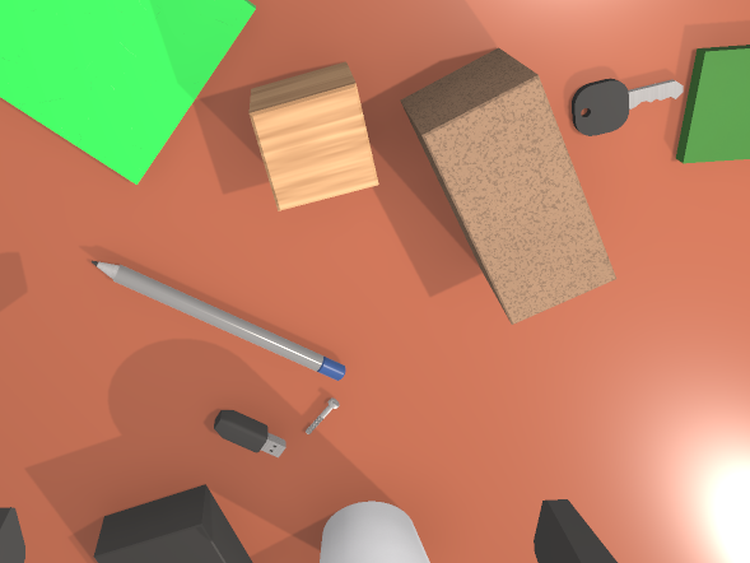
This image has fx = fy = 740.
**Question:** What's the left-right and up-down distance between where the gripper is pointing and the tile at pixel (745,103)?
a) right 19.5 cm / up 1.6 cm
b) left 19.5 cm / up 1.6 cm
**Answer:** a) right 19.5 cm / up 1.6 cm

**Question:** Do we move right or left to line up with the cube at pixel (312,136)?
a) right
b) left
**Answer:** a) right

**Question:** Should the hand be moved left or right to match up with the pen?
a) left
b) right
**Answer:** a) left

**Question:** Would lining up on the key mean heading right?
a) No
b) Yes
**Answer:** b) Yes

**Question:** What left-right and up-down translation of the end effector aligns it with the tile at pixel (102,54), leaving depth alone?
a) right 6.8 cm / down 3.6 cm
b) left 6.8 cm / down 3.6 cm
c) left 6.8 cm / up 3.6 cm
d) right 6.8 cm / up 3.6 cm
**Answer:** c) left 6.8 cm / up 3.6 cm

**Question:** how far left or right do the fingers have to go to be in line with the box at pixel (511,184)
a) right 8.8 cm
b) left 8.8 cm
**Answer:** a) right 8.8 cm

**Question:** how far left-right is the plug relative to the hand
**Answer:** Left 1.2 cm

